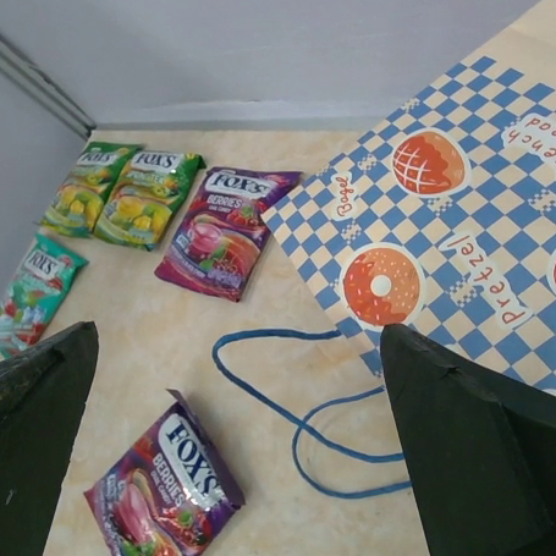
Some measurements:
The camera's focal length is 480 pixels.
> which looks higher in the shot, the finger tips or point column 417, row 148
Point column 417, row 148.
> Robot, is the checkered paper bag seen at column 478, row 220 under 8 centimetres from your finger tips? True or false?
False.
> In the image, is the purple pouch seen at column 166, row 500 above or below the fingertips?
Below.
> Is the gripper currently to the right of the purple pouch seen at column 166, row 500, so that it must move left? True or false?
True.
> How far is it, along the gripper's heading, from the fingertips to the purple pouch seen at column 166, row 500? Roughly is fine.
~0.03 metres.
